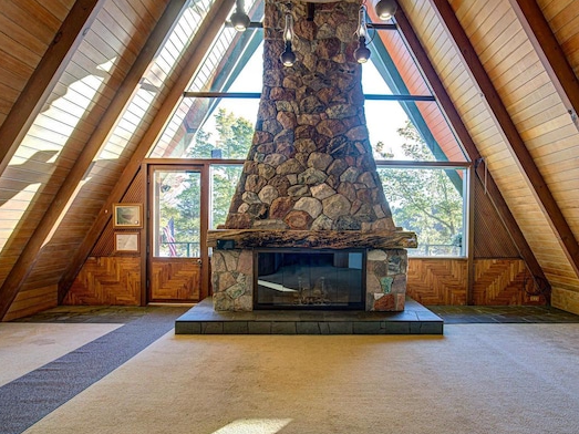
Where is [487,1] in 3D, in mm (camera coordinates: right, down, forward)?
(2003, -2171, 3331)

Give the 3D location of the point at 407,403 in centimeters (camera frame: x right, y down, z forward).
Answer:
(86, 135, 242)

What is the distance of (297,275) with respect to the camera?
437cm

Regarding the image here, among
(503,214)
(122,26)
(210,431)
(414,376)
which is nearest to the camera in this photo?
(210,431)

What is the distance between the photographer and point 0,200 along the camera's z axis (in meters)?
3.67

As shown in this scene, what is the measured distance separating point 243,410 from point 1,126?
308 cm

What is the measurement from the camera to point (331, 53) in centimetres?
442

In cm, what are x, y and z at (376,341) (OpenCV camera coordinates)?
(96, 136, 367)

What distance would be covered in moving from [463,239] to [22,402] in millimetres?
5547

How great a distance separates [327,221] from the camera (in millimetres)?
4289

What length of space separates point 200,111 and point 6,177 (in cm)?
266

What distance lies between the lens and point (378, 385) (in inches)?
106

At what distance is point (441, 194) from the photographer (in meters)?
5.39

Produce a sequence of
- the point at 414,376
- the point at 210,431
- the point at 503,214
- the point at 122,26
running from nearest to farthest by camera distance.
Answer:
the point at 210,431 → the point at 414,376 → the point at 122,26 → the point at 503,214

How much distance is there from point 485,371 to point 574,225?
2.41 m

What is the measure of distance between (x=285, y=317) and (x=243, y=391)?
1.44 metres

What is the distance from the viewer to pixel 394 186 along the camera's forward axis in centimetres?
540

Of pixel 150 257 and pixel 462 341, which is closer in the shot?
pixel 462 341

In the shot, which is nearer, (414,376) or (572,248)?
(414,376)

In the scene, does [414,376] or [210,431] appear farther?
[414,376]

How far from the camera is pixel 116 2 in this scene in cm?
342

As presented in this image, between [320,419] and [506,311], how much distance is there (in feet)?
12.9

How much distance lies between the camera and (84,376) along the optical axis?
3.04 metres
